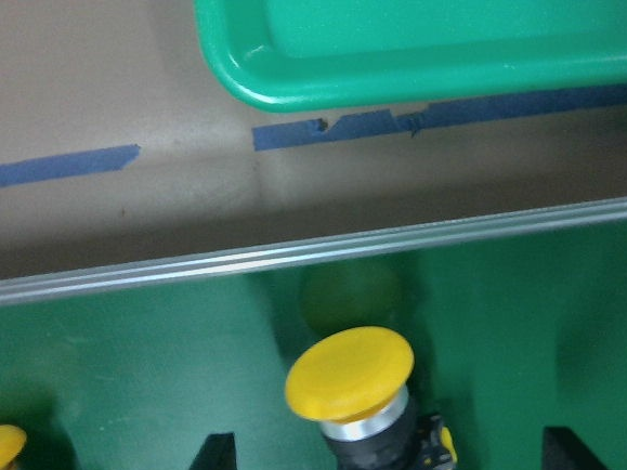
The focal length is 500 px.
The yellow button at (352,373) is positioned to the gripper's left.
